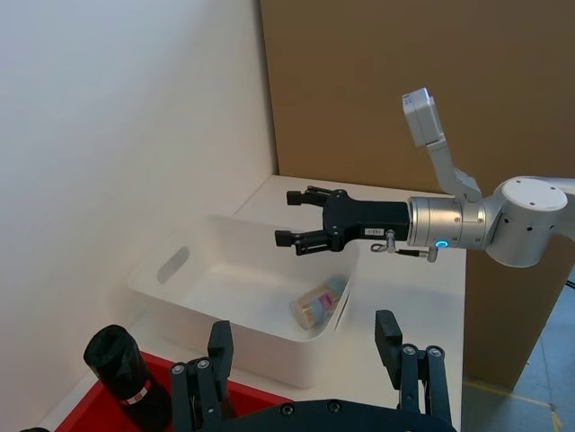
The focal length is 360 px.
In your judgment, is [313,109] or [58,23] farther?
[313,109]

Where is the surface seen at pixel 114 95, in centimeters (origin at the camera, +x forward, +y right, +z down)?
(48.8, -24.2, -16.0)

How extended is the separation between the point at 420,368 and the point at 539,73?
686mm

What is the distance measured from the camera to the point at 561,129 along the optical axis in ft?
2.150

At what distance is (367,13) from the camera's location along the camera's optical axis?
685mm

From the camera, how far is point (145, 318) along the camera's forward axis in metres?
0.590

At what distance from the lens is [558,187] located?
1.182ft

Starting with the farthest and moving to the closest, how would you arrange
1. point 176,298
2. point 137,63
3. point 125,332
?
1. point 176,298
2. point 137,63
3. point 125,332

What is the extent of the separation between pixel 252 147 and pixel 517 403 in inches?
42.76

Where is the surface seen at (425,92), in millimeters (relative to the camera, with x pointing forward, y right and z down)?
(320, 124, -108)

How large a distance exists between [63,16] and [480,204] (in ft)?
1.692

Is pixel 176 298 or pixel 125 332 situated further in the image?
pixel 176 298

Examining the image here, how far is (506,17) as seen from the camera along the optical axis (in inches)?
23.75

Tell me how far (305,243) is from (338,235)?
1.47 inches

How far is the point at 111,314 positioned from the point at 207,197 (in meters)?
0.283

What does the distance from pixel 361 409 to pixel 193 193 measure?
599 millimetres

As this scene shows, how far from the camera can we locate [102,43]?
1.508 ft

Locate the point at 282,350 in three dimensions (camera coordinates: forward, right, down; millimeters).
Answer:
(408, -7, 161)

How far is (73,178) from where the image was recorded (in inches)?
17.67

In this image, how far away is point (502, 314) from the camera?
0.927 metres

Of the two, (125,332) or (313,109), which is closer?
(125,332)

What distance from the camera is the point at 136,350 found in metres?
0.364

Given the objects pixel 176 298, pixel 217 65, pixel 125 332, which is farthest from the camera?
pixel 217 65
